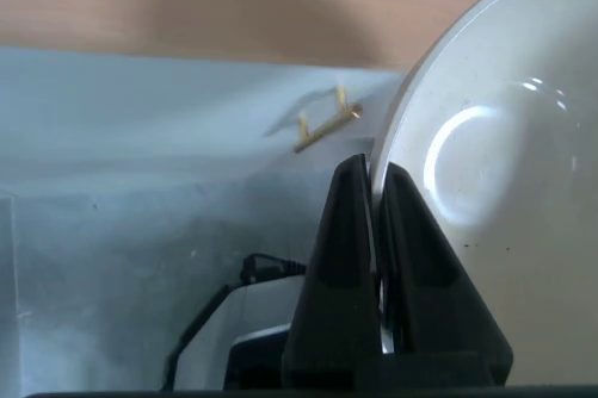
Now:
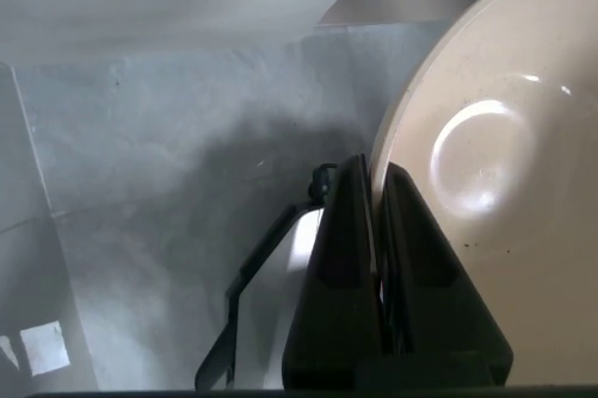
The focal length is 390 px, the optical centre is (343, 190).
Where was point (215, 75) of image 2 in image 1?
[173, 201]
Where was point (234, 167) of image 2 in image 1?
[182, 273]
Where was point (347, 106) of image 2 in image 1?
[277, 225]
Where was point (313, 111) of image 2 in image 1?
[249, 228]
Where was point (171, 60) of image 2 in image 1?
[140, 189]
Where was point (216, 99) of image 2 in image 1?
[172, 219]
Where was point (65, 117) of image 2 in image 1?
[46, 232]
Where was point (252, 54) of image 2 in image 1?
[204, 185]
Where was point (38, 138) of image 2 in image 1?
[20, 249]
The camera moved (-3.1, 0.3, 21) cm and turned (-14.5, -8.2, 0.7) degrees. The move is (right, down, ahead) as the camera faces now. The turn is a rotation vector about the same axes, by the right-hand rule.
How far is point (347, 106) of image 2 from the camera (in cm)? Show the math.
Same point in image 1: (277, 225)
Lens distortion: small
Without the rotation = (277, 225) rotated by (14.5, 8.2, -0.7) degrees = (333, 126)
Parallax in y = 126 − 106 = 20 px
Pixels from centre = 126 − 190 = -64 px
Depth = (focal length × move down − pixels from centre × move ahead) ÷ parallax = (390 × 0.3 − (-64) × 21) ÷ 20 = (117 − (-1344)) ÷ 20 = 1461 ÷ 20 = 73.0 cm
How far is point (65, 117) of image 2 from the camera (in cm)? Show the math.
Same point in image 1: (46, 232)
Lens distortion: small
Without the rotation = (46, 232) rotated by (14.5, 8.2, -0.7) degrees = (125, 136)
Parallax in x = 125 − 65 = 60 px
Pixels from centre = 125 − 343 = -218 px
Depth = (focal length × move right − pixels from centre × move ahead) ÷ parallax = (390 × (-3.1) − (-218) × 21) ÷ 60 = (-1209 − (-4578)) ÷ 60 = 3369 ÷ 60 = 56.1 cm
